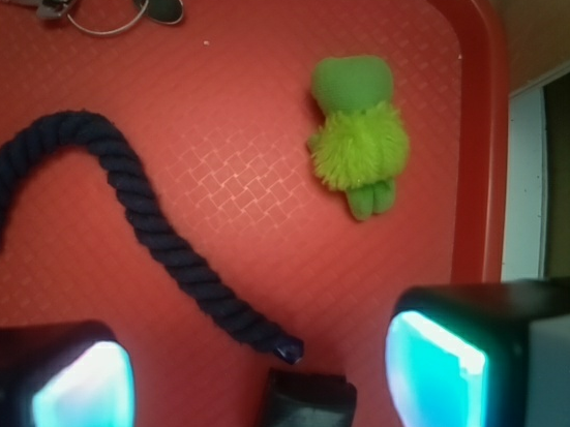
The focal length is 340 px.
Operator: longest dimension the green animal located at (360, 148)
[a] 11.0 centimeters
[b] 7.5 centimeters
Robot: b
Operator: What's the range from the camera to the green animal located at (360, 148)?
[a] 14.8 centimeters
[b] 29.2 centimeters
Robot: a
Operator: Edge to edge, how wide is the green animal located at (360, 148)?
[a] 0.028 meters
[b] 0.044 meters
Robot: b
